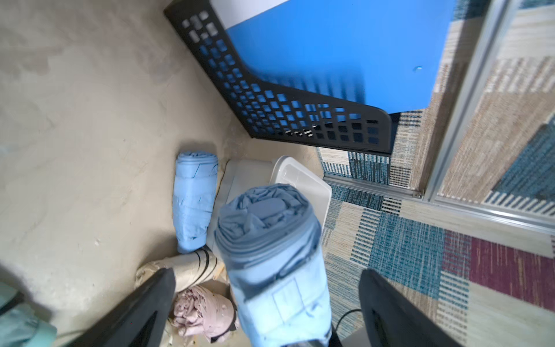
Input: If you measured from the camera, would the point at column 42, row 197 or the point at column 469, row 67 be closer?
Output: point at column 42, row 197
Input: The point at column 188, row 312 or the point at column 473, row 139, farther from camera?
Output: point at column 473, row 139
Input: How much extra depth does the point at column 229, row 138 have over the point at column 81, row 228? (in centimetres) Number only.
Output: 16.4
